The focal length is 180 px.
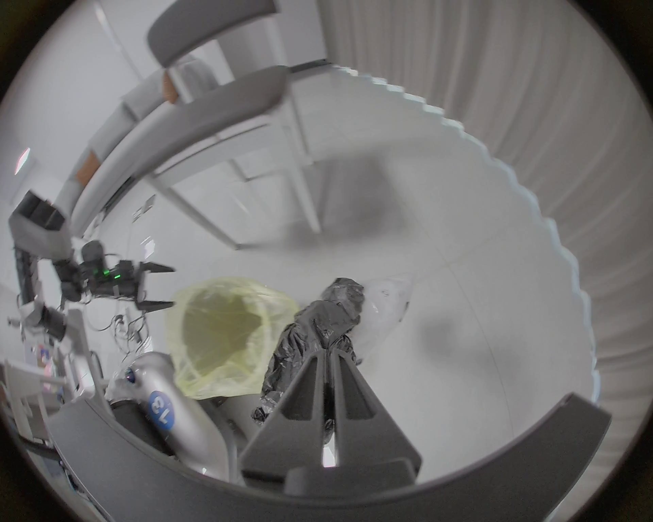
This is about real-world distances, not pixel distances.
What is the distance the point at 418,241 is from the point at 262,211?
0.604 m

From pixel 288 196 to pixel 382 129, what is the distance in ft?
2.120

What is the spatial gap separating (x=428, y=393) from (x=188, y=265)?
101.8 centimetres

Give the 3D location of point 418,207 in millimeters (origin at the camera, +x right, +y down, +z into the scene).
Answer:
(342, -198, 589)

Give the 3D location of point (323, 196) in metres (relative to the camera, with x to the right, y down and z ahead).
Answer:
(-0.008, -0.253, 0.665)

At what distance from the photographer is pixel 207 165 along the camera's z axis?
0.295 m

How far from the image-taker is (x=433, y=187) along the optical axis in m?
0.610

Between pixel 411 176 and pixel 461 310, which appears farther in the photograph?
pixel 411 176

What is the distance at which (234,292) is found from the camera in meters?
0.325

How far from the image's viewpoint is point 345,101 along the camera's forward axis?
96.8 centimetres

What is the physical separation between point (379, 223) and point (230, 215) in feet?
2.077

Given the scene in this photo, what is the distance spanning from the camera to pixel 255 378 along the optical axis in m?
0.260

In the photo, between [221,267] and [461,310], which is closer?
[461,310]

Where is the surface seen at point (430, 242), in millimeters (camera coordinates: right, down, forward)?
(350, -64, 538)

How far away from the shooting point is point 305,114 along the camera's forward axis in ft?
3.129

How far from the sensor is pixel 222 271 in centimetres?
62.3

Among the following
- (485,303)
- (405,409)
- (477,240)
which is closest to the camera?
(405,409)

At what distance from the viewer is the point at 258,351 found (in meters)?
0.281

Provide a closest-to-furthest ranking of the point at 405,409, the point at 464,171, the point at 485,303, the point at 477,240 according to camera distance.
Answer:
the point at 405,409 < the point at 485,303 < the point at 477,240 < the point at 464,171

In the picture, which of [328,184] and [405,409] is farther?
[328,184]

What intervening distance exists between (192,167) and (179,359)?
15.71 inches

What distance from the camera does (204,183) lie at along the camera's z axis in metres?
0.852

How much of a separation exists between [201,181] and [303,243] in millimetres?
829
